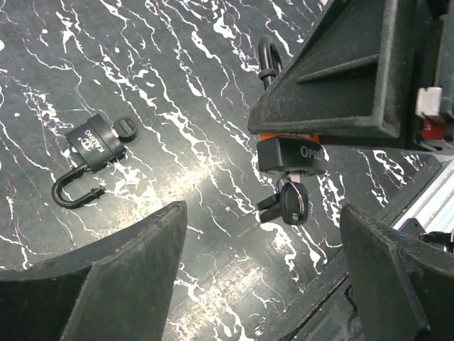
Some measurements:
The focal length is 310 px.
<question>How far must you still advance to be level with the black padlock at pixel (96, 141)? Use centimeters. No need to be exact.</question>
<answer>19 centimeters forward.</answer>
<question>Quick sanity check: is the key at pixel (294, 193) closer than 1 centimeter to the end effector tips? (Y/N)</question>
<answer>N</answer>
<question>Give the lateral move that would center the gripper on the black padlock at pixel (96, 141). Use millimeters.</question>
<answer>208 millimeters to the left.</answer>
